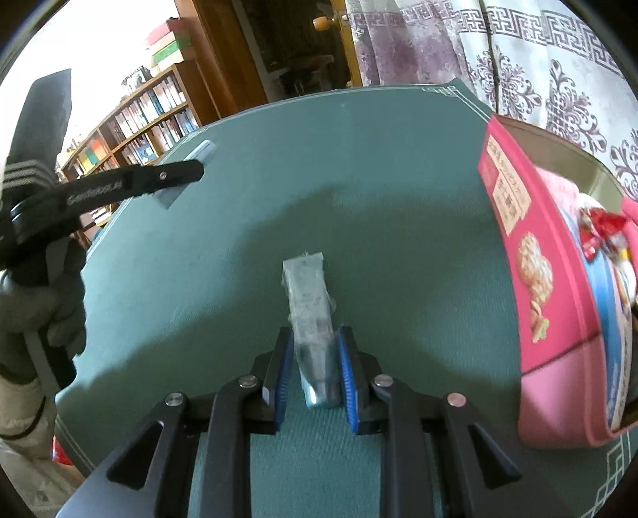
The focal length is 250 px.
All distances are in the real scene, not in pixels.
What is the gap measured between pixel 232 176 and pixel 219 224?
10.3 cm

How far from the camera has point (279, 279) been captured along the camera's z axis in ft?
0.573

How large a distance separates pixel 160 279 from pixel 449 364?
0.832ft

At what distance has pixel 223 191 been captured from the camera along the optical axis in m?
0.284

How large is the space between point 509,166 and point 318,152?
224 mm

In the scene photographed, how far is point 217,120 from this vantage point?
4.075 ft

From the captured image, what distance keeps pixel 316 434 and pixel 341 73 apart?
12.739 feet

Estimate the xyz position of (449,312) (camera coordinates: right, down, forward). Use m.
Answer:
(0.079, 0.024, 0.126)

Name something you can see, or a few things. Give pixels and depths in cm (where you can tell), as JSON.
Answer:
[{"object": "open pink tin", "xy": [530, 255]}, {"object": "plastic-wrapped silvery tube", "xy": [309, 303], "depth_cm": 13.0}]

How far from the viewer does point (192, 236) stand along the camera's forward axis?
0.792 feet

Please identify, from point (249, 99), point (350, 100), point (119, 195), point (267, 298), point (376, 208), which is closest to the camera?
point (119, 195)

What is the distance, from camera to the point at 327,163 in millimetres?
259

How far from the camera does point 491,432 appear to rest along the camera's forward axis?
0.147ft

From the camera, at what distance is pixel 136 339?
0.174m

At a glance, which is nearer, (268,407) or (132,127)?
(268,407)

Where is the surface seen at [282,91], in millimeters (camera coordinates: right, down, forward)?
(-416, -2342, 2534)

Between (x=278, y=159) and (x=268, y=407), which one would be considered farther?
(x=278, y=159)

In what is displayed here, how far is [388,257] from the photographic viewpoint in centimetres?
16.2
